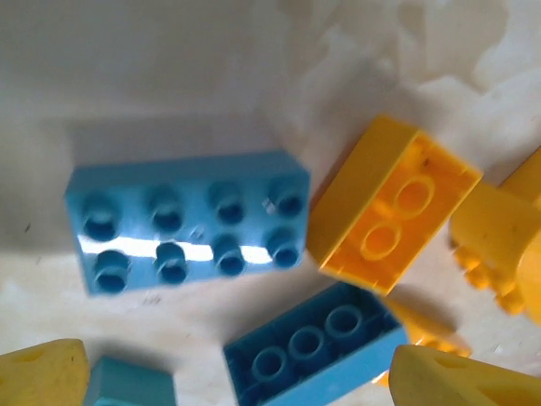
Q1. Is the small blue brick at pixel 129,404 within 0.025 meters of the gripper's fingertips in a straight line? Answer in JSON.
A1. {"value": false}

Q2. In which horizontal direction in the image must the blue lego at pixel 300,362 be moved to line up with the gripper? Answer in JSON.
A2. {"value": "left"}

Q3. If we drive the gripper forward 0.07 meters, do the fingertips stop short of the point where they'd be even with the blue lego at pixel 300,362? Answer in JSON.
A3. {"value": false}

